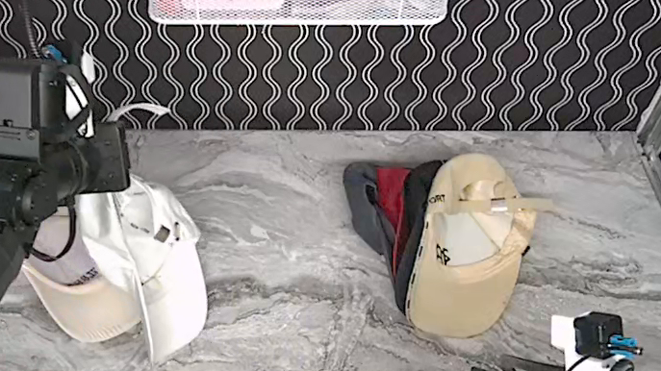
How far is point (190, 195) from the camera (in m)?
1.154
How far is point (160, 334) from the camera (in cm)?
95.8
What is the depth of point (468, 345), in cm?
98.6
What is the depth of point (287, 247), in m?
1.091
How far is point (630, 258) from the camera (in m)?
1.075
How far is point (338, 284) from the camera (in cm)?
104.6
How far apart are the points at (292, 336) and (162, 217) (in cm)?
25.5
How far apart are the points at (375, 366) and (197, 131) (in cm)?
53.3
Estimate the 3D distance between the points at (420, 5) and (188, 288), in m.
0.477
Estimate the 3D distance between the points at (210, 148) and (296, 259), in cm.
27.2
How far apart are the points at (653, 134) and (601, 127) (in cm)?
8.3
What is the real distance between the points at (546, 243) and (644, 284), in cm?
14.6
